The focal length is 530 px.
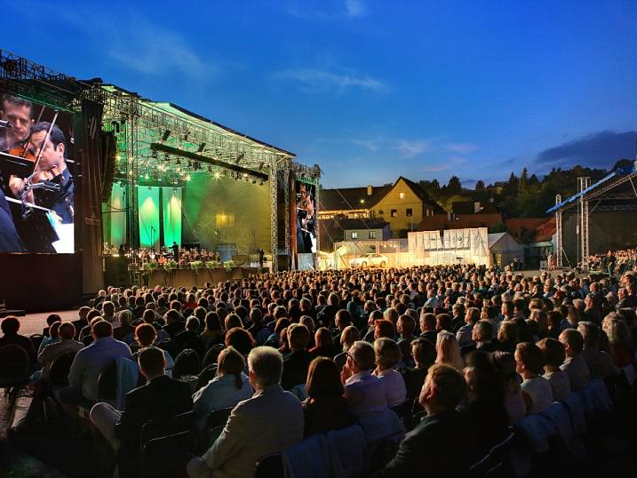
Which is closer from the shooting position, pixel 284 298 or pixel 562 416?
pixel 562 416

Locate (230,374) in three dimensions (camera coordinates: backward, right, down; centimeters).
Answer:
(-374, -62, 96)

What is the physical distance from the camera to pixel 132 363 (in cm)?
469

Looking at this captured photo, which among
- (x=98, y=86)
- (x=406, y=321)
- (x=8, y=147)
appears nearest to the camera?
(x=406, y=321)

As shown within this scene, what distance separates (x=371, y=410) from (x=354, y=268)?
24561 millimetres

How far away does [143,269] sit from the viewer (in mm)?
20914

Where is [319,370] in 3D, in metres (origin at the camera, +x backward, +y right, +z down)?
(-3.11, 0.01, 0.77)

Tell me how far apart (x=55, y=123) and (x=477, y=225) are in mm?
39990

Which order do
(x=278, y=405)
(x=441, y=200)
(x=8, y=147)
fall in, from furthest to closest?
(x=441, y=200)
(x=8, y=147)
(x=278, y=405)

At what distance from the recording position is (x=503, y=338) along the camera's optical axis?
15.9ft

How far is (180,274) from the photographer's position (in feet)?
75.2

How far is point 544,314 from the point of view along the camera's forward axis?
20.5ft

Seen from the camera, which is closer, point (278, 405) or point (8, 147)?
point (278, 405)

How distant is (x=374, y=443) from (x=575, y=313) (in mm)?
4586

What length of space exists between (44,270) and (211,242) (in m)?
15.1

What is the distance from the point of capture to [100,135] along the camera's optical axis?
60.2ft

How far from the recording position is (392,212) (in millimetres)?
59823

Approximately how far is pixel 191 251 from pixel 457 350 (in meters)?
22.7

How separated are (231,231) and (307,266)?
16.7 ft

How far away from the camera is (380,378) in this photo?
3567 millimetres

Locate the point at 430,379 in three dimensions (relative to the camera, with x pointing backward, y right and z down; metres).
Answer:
(-2.70, 0.57, 0.72)

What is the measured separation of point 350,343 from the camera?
4719 millimetres
